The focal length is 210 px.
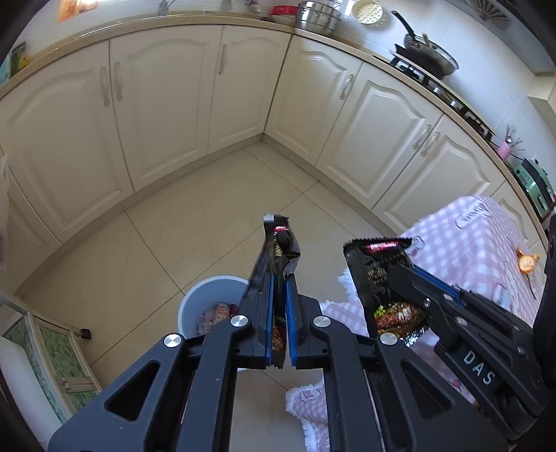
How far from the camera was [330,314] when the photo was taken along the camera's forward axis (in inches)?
15.38

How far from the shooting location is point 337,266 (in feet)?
3.12

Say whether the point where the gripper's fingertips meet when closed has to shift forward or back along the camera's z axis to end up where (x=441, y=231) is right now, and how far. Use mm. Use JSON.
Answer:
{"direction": "forward", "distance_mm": 160}

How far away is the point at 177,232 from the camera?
843mm

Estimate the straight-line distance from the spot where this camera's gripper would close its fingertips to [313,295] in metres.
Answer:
0.77

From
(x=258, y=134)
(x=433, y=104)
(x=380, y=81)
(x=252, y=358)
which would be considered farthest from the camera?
(x=258, y=134)

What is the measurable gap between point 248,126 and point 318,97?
1.409 feet

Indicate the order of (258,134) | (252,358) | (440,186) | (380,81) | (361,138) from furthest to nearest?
1. (258,134)
2. (361,138)
3. (440,186)
4. (380,81)
5. (252,358)

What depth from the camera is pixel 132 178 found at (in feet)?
2.42

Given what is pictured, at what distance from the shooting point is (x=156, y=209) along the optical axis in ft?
2.86

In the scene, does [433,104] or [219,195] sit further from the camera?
[219,195]

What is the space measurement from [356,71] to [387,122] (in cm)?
26.8

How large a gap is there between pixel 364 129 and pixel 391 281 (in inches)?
37.83

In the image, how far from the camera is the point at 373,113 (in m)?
0.80

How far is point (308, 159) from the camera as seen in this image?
1199 mm

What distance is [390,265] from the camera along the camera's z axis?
129 millimetres

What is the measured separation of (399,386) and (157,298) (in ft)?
2.71

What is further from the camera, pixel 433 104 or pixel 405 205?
pixel 405 205

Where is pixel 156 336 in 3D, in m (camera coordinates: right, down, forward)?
(-0.427, 0.389, 0.598)

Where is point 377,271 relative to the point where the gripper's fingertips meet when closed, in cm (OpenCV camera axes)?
(6.9, -0.4, 0.3)

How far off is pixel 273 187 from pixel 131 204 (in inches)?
28.73

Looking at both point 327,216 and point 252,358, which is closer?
point 252,358

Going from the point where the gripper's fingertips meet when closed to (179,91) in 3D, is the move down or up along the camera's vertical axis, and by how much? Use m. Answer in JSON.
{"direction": "up", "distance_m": 0.541}

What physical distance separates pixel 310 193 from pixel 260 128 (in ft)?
1.68

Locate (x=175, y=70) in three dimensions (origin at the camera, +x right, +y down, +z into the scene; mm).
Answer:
(-359, -547, 542)

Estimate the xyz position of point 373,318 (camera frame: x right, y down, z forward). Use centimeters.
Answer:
(6.5, 6.2, 12.7)

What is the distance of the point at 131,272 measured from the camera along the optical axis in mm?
689
